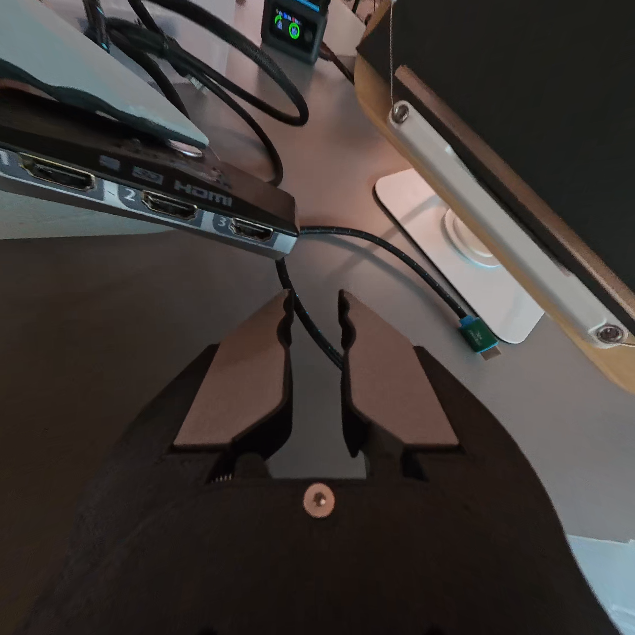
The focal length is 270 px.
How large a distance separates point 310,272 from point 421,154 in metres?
0.112

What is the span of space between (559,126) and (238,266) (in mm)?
215

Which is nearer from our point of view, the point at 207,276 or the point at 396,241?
the point at 207,276

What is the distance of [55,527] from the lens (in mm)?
115

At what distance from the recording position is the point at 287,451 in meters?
0.157

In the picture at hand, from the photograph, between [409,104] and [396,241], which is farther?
[396,241]

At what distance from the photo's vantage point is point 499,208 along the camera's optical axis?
0.547ft

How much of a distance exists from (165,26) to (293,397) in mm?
297

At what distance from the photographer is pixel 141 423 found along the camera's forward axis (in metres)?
0.067

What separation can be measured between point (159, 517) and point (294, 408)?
0.124 metres

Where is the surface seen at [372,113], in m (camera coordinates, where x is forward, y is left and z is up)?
(0.206, -0.042, 0.158)

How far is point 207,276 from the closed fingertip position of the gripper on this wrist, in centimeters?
8.5

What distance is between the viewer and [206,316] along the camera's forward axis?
17.4 cm

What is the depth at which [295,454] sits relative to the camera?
158mm

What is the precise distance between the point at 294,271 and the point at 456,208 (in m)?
0.127

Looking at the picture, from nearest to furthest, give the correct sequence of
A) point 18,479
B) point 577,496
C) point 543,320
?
1. point 18,479
2. point 577,496
3. point 543,320

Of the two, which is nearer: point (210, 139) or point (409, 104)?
point (409, 104)

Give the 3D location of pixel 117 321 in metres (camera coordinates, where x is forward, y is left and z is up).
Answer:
(0.156, 0.117, -0.002)

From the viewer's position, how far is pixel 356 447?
77mm

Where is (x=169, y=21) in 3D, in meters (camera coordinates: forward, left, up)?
(0.205, 0.114, 0.228)

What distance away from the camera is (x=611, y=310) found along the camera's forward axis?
0.158 metres

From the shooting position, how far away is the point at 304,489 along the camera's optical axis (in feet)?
0.168

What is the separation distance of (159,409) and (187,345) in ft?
0.329

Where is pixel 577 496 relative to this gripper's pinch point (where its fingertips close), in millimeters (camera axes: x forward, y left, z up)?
(59, -207, -157)

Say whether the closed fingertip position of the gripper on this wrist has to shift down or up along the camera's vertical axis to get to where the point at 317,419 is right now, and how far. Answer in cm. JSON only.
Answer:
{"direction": "down", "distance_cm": 7.9}

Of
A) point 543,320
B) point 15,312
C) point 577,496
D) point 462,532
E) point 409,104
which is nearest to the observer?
point 462,532

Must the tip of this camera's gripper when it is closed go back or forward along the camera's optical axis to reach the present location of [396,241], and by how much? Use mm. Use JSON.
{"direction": "forward", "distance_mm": 116}
